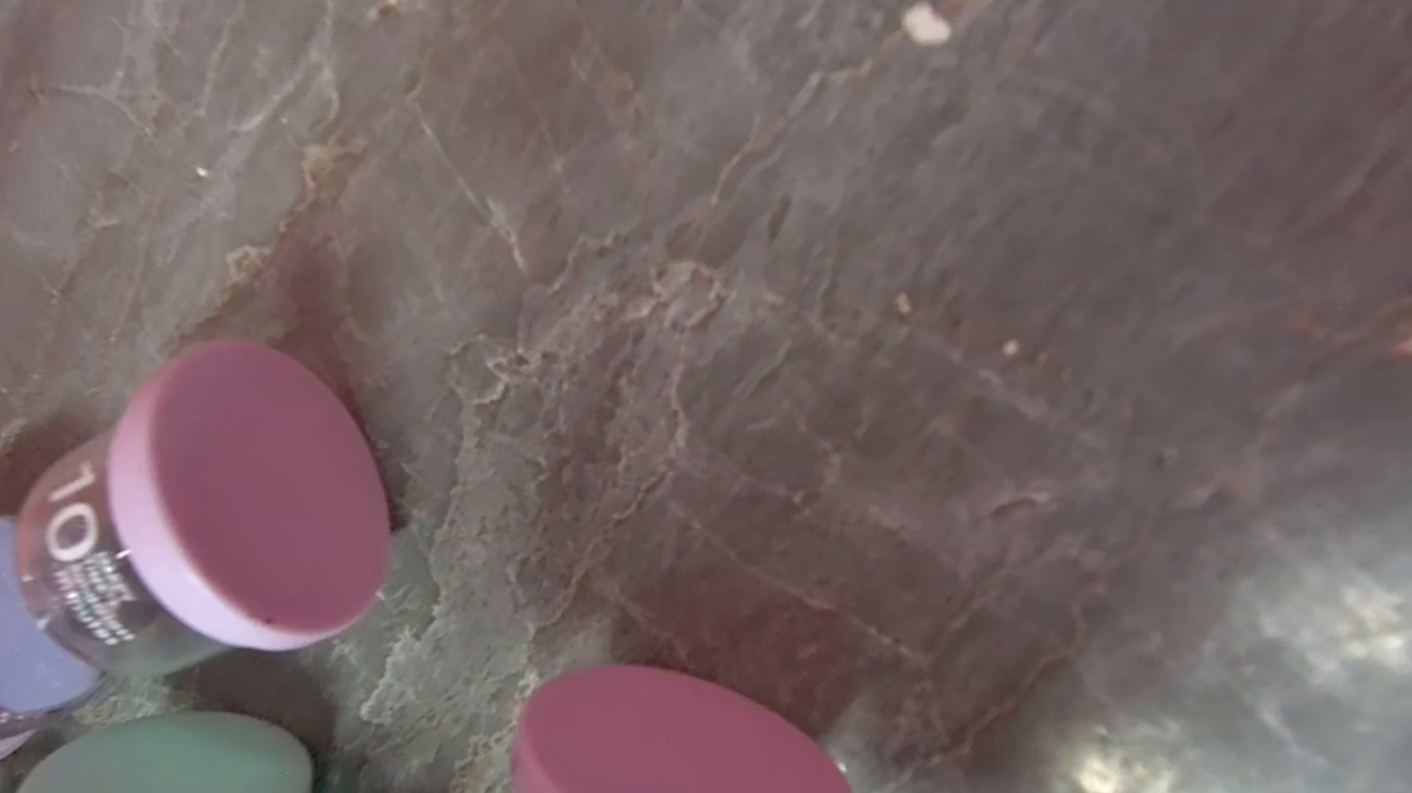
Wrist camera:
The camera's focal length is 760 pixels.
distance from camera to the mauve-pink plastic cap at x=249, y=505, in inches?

It's 4 inches away.

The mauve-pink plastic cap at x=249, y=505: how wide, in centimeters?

Something like 4 centimeters.

